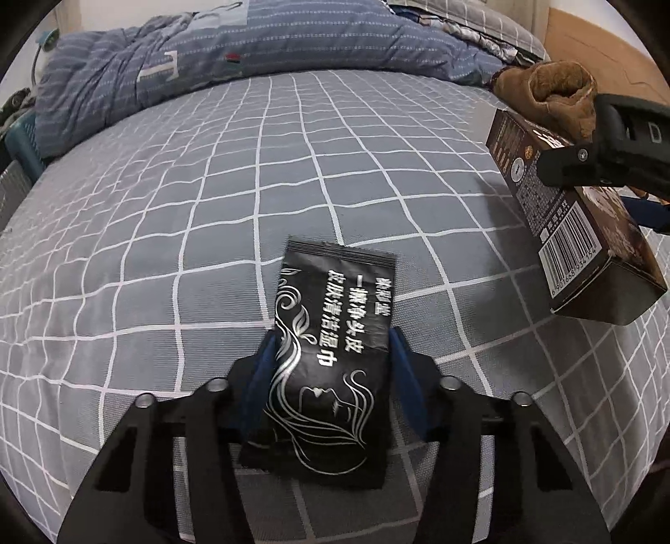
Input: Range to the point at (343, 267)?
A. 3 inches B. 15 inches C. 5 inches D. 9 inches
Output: C
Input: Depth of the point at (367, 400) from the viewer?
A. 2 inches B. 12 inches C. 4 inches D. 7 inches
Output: C
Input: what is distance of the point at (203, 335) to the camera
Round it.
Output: 4 inches.
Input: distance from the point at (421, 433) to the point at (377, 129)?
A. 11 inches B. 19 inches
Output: A
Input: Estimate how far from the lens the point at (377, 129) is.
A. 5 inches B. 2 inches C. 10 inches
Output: C
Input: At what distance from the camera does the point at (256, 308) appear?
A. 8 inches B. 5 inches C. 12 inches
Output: B
